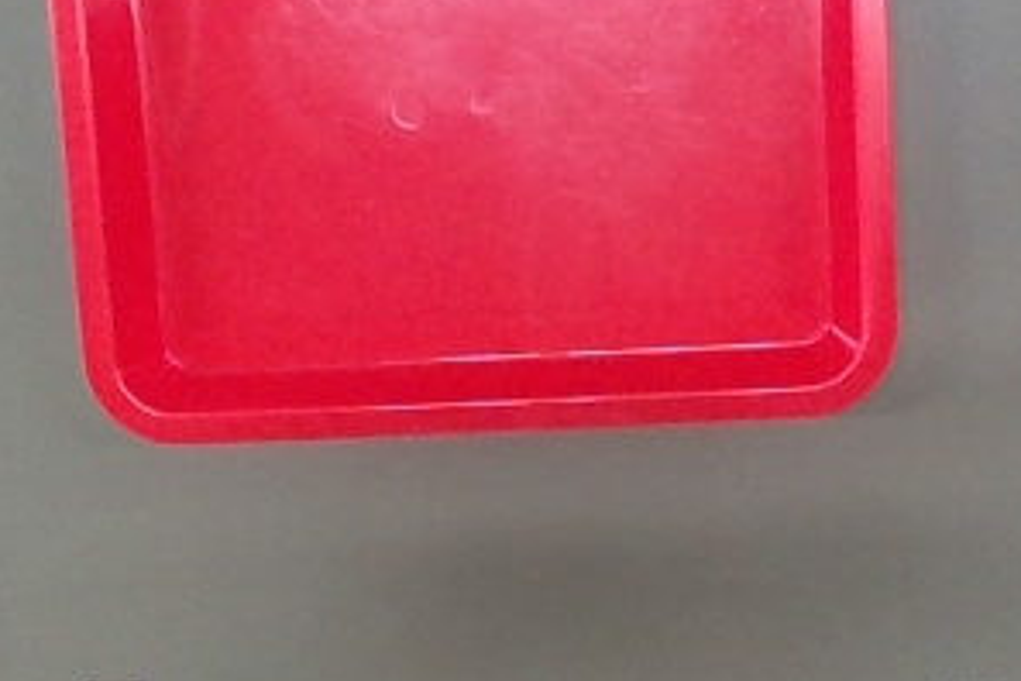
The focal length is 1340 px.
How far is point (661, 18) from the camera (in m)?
0.549
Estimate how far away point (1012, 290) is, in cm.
55.9
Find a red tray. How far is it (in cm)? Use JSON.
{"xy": [469, 60], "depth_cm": 55.2}
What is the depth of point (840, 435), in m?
0.567
